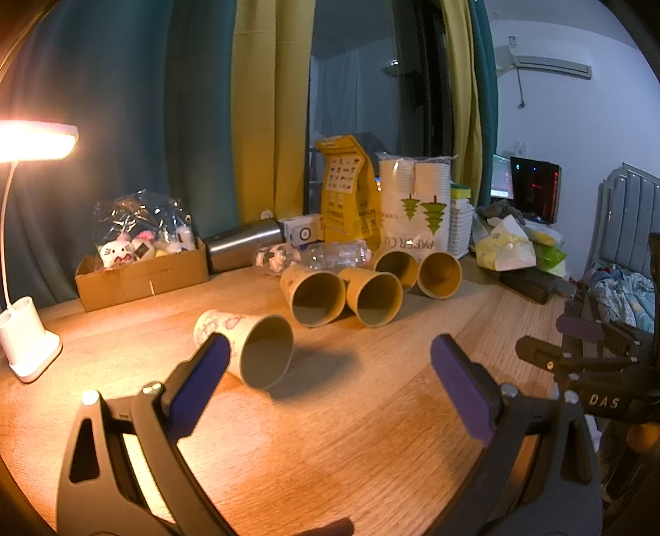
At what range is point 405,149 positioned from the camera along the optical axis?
4.053ft

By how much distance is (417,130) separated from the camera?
1.161 m

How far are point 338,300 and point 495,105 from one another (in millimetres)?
1690

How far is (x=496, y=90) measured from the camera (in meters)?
1.103

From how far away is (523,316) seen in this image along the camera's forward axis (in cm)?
30.6

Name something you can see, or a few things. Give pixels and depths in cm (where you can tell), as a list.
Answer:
- lit desk lamp (25,330)
- wooden table (330,433): 17.1 cm
- patterned cup (248,346)
- steel flask (243,243): 47.2 cm
- yellow bag (345,190): 52.2 cm

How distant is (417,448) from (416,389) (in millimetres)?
68

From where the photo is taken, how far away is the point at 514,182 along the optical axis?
145.9cm

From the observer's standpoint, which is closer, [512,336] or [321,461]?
[321,461]

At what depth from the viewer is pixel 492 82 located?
96.8cm

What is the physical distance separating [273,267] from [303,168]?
27.1cm

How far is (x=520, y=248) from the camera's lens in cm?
36.6

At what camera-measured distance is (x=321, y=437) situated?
6.57 inches

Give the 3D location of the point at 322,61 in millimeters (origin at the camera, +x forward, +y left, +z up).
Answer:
(1184, 34, 1281)

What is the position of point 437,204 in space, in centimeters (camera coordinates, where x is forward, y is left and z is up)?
(44.1, -20.7, 12.1)

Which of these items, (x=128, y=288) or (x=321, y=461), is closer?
(x=321, y=461)

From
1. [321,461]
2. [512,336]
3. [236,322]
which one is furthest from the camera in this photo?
[512,336]

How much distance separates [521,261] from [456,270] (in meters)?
0.155
